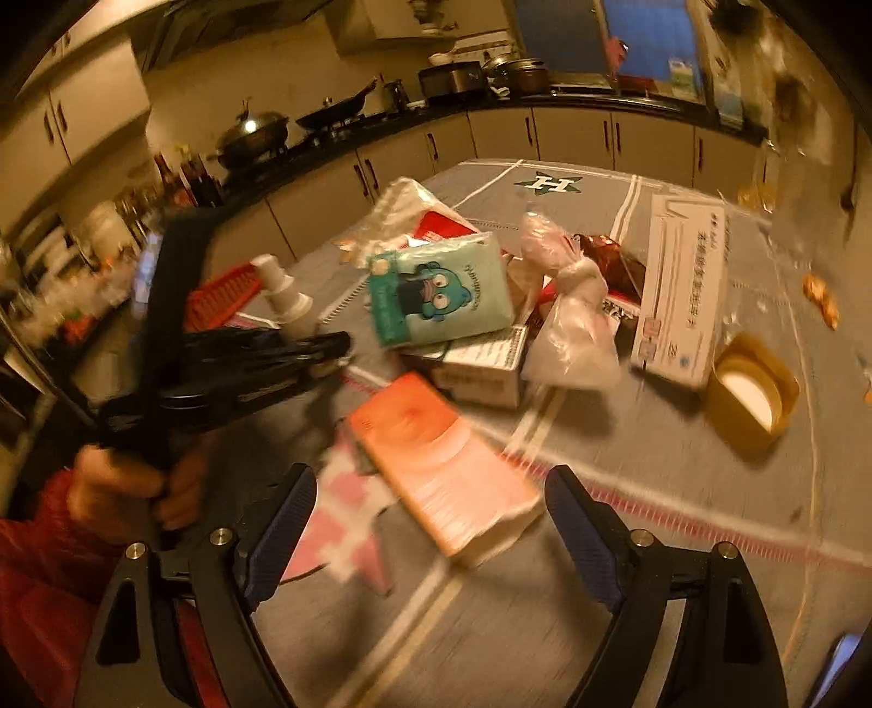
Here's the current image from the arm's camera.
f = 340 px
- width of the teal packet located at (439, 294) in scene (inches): 3
